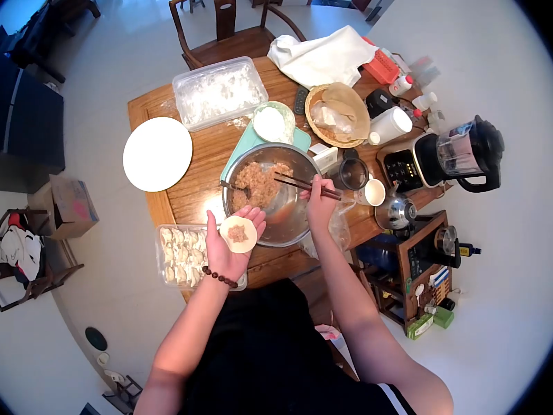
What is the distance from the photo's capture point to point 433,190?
0.799 m

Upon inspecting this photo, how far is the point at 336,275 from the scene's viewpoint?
42.5 cm

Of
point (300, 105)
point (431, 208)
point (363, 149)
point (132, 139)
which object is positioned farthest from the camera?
point (431, 208)

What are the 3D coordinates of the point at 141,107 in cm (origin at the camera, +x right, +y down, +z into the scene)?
(-47.3, -35.6, 57.9)

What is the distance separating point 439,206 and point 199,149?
54.38 inches

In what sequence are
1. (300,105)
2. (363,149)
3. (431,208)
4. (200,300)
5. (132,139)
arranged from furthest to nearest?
(431,208)
(363,149)
(300,105)
(132,139)
(200,300)

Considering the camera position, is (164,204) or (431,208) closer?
(164,204)

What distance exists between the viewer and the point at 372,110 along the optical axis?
65.5 cm

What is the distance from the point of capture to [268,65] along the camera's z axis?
674mm

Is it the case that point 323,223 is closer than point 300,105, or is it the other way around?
point 323,223

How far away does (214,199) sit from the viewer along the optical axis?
62.7cm

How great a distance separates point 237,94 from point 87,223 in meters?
1.460

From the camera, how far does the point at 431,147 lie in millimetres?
549

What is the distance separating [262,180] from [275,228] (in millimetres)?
149

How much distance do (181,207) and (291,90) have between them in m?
0.554

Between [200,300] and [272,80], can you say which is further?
[272,80]

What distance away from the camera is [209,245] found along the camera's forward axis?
14.59 inches

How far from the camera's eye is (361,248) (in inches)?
51.13

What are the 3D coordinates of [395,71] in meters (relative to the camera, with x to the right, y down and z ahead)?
(0.606, -0.663, 0.770)

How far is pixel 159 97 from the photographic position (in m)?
0.591

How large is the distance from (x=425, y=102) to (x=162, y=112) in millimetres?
1148

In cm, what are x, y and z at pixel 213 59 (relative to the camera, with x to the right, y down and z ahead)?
(-34.8, -85.6, 97.1)

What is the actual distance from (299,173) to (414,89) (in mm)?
871
